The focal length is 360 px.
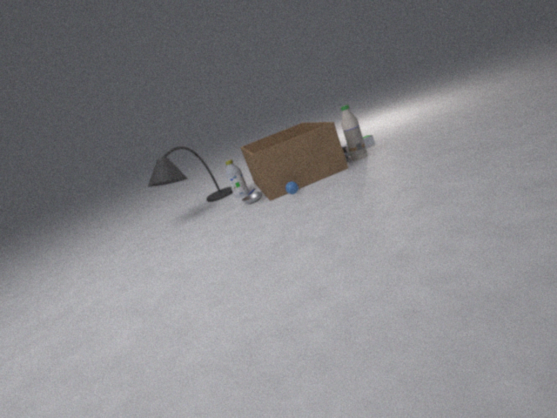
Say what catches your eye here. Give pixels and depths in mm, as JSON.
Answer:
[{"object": "bottle", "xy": [352, 135], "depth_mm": 1304}]

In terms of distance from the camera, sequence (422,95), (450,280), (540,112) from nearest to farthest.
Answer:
(450,280)
(540,112)
(422,95)

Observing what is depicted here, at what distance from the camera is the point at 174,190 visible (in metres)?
2.305

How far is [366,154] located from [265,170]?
393 mm

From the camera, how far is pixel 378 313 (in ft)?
1.642

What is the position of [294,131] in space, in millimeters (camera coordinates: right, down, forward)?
(71, -344, 1600)

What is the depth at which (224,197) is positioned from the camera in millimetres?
1552

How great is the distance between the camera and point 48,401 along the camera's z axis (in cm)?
59.0

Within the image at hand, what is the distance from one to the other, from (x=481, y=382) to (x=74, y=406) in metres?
0.563

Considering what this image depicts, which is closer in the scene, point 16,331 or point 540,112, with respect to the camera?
point 16,331

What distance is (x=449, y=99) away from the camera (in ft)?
5.933

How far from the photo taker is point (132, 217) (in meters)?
1.930

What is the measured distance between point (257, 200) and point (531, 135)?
823 millimetres

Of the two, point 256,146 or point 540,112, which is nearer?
point 540,112

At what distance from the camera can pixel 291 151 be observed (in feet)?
3.999

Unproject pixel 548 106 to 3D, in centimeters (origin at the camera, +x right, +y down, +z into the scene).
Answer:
(82.6, -31.2, 110.8)

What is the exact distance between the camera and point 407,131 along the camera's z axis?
4.840 feet

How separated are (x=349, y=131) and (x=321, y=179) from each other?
0.208 meters
